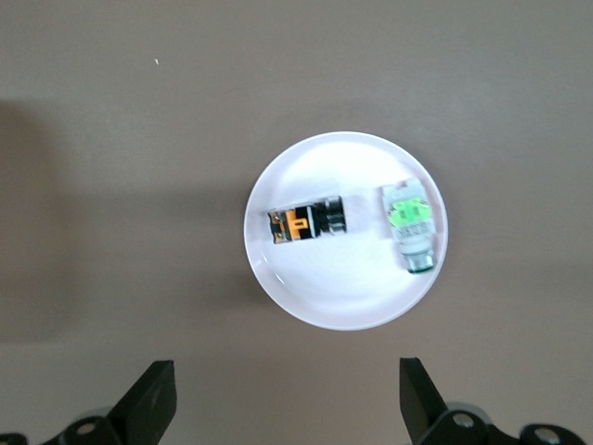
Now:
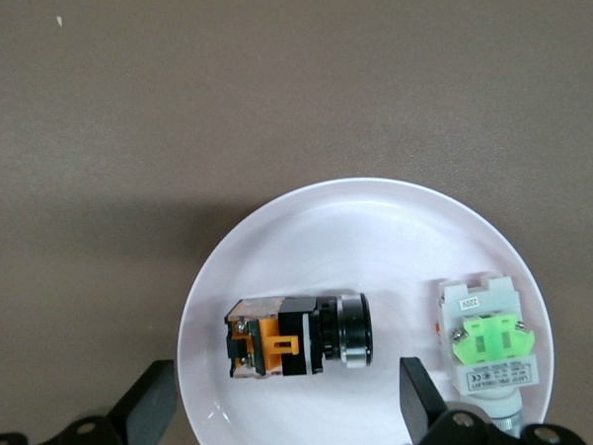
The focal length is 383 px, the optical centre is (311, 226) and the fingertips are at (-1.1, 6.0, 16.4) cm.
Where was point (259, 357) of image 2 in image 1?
[287, 232]
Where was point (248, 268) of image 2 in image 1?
[276, 191]
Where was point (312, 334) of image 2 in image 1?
[313, 217]
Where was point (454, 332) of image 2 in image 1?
[389, 210]
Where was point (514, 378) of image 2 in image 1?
[422, 231]
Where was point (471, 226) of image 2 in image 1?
[397, 153]
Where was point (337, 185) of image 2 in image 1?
[321, 138]
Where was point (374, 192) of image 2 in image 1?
[341, 140]
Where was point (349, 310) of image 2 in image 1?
[332, 204]
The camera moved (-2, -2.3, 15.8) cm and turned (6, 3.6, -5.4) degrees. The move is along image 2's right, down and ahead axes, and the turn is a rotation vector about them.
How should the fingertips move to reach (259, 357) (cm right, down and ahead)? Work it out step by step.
Same point in image 1: (287, 232)
Lens distortion: small
With the camera's turn undone = (287, 232) rotated by (-6, -3.6, 5.4) degrees = (260, 269)
Disparity in y = 269 - 357 = -88 px
Pixels from centre = 269 - 226 = 43 px
Depth = (focal length * move down - pixels from centre * move ahead) / disparity = (383 * (-2.3) - 43 * 15.8) / (-88) = (-880.9 - 679.4) / (-88) = -1560.3 / (-88) = 17.7 cm
Right of the camera = (x - centre x) * depth / focal length = (259 - 311) * 17.7 / 383 = -2.4 cm
Down from the camera = (y - centre y) * depth / focal length = (357 - 226) * 17.7 / 383 = 6.1 cm
From the fingertips = (right, down, depth) - fingertips = (-2.4, 6.1, 17.7) - (-1.1, 6.0, 16.4) = (-1.3, 0.1, 1.3) cm
Would the fingertips close on that exact spot? maybe
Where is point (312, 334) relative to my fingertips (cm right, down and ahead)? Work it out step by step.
Same point in image 1: (313, 217)
Lens distortion: small
With the camera's turn undone = (313, 217) rotated by (-6, -3.6, 5.4) degrees = (288, 256)
Disparity in y = 256 - 334 = -78 px
Pixels from centre = 256 - 226 = 30 px
Depth = (focal length * move down - pixels from centre * move ahead) / disparity = (383 * (-2.3) - 30 * 15.8) / (-78) = (-880.9 - 474) / (-78) = -1354.9 / (-78) = 17.4 cm
Right of the camera = (x - centre x) * depth / focal length = (312 - 311) * 17.4 / 383 = 0.0 cm
Down from the camera = (y - centre y) * depth / focal length = (334 - 226) * 17.4 / 383 = 4.9 cm
From the fingertips = (right, down, depth) - fingertips = (0.0, 4.9, 17.4) - (-1.1, 6.0, 16.4) = (1.1, -1.1, 1.0) cm
Would the fingertips close on that exact spot? maybe
